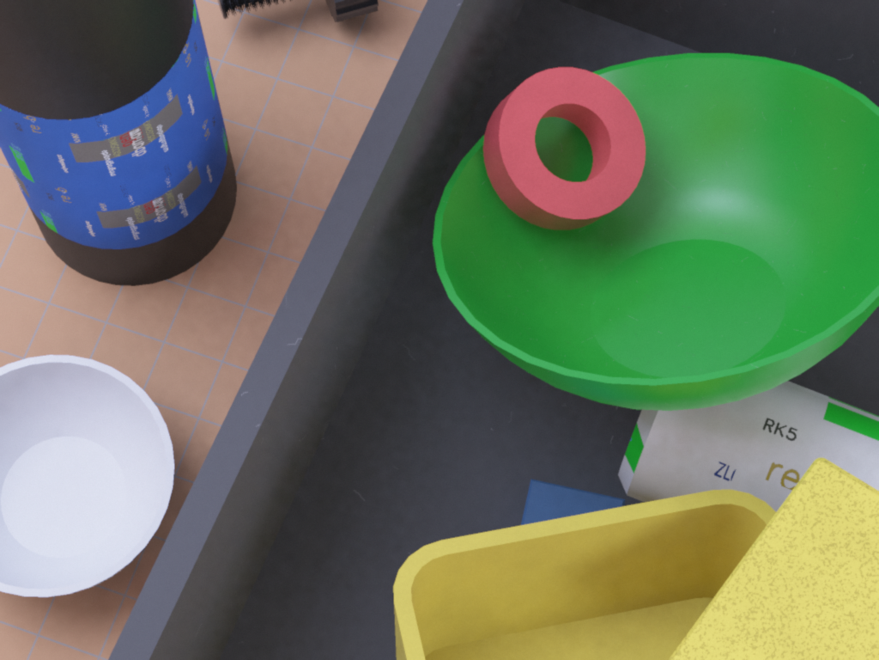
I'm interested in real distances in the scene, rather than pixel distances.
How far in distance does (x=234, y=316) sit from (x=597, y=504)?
175 millimetres

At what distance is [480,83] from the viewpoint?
2.782ft

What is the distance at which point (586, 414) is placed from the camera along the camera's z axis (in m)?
0.808

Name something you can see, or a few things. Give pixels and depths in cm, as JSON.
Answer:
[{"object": "bowl", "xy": [688, 243], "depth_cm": 78.9}]

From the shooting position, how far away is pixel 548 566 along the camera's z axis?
0.716 metres

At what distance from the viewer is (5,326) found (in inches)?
32.54

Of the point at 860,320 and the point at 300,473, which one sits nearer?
the point at 860,320

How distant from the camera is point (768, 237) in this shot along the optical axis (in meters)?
0.780

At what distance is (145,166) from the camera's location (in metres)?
0.736

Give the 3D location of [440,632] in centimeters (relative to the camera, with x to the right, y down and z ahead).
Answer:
(0.0, 11.4, 73.9)

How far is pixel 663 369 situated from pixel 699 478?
44 millimetres

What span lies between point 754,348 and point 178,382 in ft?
0.791

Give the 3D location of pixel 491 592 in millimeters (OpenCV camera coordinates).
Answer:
(19, 97, 723)

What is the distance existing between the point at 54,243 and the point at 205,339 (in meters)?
0.075

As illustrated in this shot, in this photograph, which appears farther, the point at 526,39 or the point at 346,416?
the point at 526,39

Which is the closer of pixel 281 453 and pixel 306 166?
pixel 281 453

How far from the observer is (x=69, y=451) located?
80.2 cm

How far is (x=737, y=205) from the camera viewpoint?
2.596 ft
